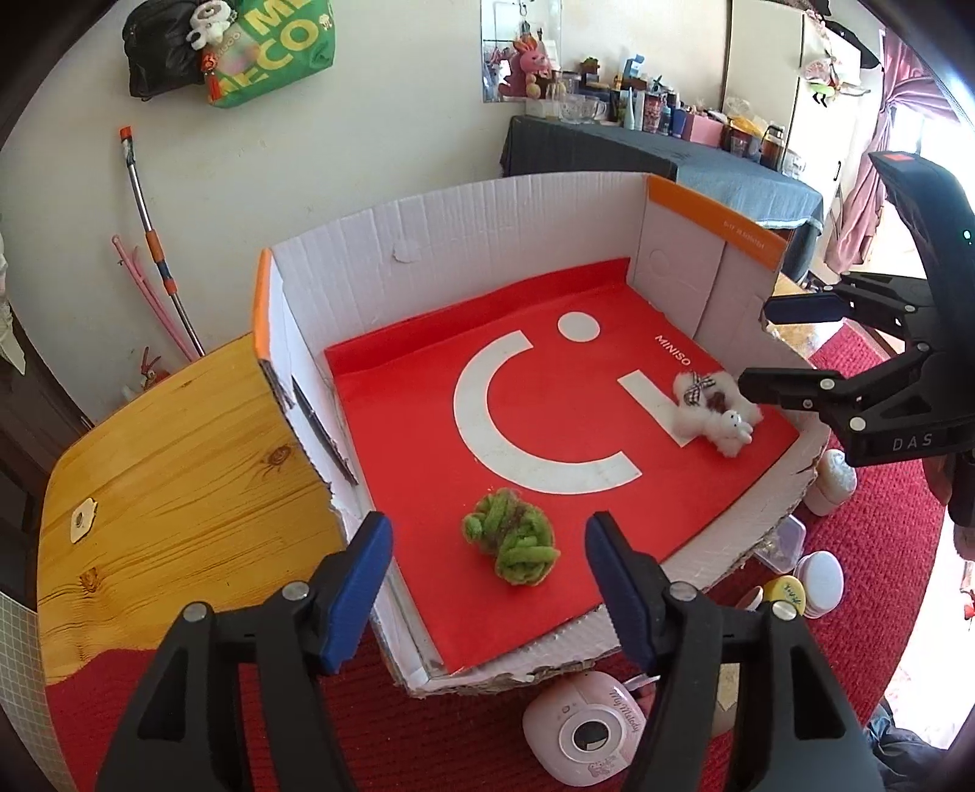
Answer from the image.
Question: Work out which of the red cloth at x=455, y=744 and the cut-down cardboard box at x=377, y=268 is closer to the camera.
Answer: The red cloth is the nearer one.

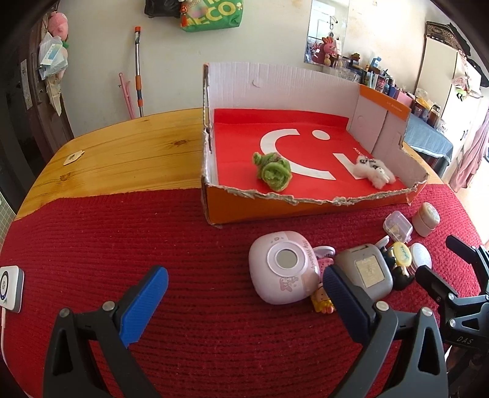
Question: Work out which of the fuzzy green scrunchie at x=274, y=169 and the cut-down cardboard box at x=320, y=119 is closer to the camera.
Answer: The fuzzy green scrunchie is the nearer one.

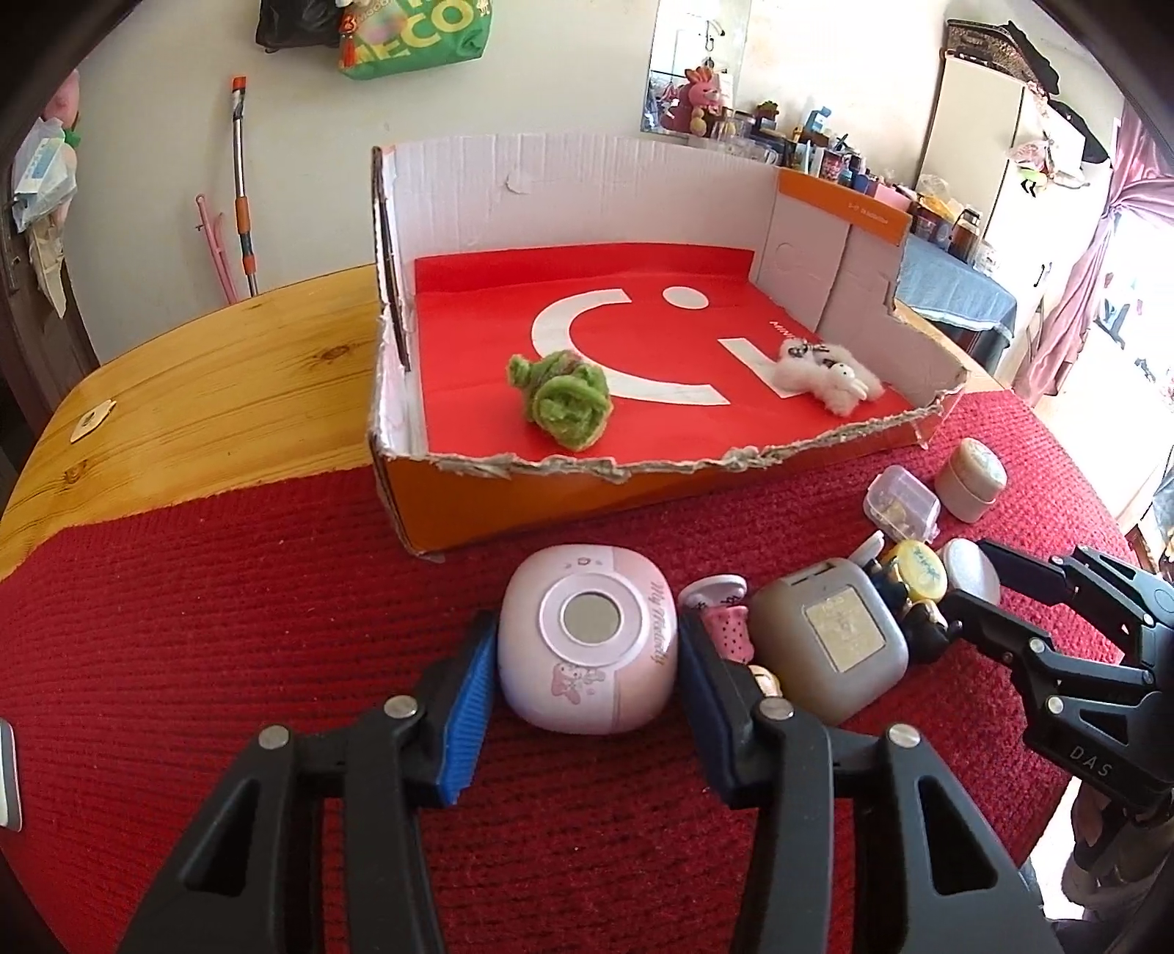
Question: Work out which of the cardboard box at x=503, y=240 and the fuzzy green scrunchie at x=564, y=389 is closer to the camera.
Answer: The fuzzy green scrunchie is the nearer one.

